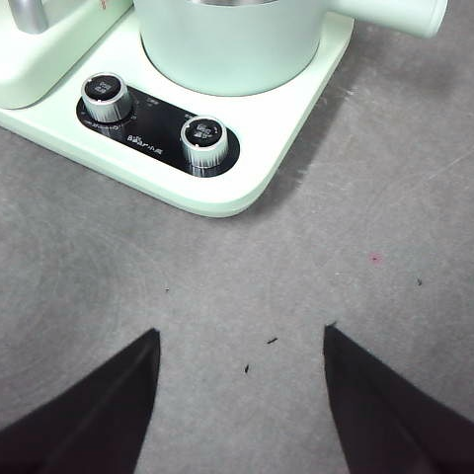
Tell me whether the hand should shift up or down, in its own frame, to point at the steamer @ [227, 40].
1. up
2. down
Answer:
1
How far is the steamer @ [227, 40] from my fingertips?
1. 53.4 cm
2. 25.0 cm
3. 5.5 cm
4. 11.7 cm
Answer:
2
